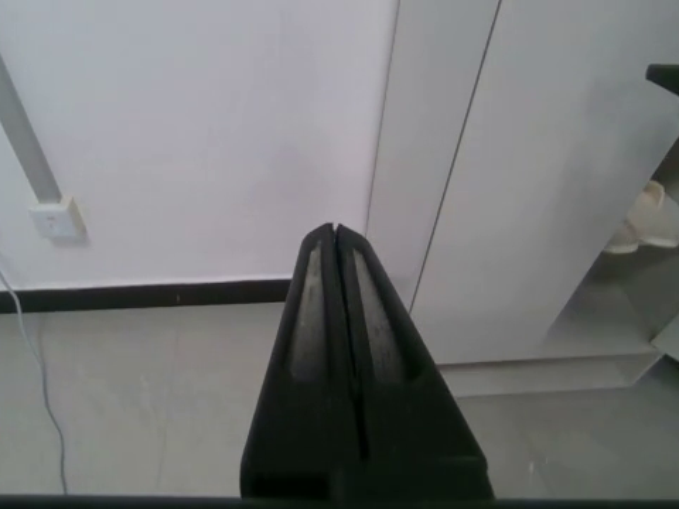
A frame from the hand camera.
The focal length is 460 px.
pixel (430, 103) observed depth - 491mm
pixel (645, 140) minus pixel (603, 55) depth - 74mm
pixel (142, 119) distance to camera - 619mm
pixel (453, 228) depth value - 514mm
